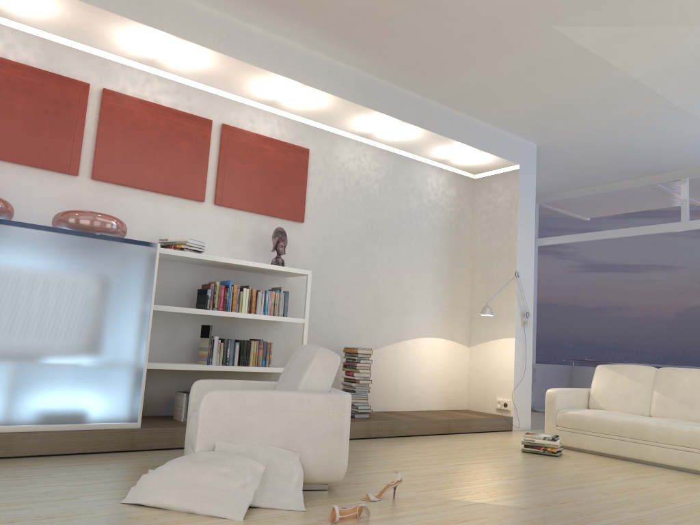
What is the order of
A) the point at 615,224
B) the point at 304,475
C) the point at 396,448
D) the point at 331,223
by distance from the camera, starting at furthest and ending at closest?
the point at 615,224 → the point at 331,223 → the point at 396,448 → the point at 304,475

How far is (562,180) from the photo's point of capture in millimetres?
9302

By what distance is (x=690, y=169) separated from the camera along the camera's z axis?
330 inches

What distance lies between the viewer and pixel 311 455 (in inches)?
138

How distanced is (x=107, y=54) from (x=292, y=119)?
190cm

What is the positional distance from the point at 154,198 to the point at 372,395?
10.4ft

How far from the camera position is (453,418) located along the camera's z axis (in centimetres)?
653

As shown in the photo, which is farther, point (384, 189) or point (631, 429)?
point (384, 189)

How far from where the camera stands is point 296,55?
5576 mm

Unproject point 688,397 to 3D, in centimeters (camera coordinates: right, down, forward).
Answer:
(315, 126, 564)

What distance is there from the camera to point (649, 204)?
394 inches

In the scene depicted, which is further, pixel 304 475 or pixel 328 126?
pixel 328 126

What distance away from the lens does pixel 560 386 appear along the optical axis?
1041 cm

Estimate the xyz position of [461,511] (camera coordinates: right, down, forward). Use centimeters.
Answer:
(61, 137, 334)

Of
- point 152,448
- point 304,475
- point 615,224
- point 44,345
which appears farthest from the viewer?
point 615,224

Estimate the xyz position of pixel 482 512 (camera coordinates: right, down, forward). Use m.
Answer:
(0.73, 1.38, 3.36)

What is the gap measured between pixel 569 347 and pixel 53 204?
11.1 m

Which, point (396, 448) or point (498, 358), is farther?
point (498, 358)

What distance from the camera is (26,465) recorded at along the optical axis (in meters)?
3.80

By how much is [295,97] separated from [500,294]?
3507 mm

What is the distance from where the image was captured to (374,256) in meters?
6.92

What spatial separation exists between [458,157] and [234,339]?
3.71m

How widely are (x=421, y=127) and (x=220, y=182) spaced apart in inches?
88.6
